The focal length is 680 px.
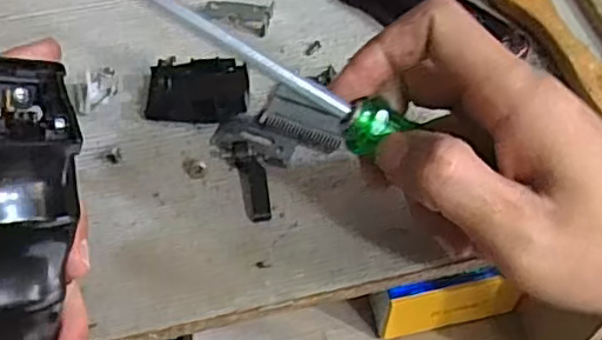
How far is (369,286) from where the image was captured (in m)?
0.30

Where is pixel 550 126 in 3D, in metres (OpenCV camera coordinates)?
(0.081, -0.014, 0.219)

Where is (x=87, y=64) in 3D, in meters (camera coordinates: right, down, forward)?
(-0.115, -0.057, 0.373)

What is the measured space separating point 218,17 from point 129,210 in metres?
0.12

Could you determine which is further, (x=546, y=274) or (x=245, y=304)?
(x=245, y=304)

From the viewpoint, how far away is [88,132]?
13.76 inches

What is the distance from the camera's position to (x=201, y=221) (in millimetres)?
320

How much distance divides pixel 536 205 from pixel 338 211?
11.8 centimetres

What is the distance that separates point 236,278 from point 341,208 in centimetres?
5.8

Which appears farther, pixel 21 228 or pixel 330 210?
pixel 330 210

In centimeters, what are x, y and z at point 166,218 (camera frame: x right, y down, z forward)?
(-6.3, 2.3, 32.2)

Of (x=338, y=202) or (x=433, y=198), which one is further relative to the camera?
(x=338, y=202)

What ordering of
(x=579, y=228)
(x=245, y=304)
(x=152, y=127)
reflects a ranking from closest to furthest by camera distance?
1. (x=579, y=228)
2. (x=245, y=304)
3. (x=152, y=127)

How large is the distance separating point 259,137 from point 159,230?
0.07m

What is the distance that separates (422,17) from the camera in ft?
0.78

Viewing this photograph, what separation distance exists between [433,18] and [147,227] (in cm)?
16.3

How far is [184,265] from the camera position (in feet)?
1.01

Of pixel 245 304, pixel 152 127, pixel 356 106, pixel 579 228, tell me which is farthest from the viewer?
pixel 152 127

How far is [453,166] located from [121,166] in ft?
0.59

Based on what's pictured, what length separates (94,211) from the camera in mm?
322

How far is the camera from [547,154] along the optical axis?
0.22 metres

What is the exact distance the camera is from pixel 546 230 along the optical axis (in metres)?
0.21

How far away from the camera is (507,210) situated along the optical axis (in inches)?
8.50
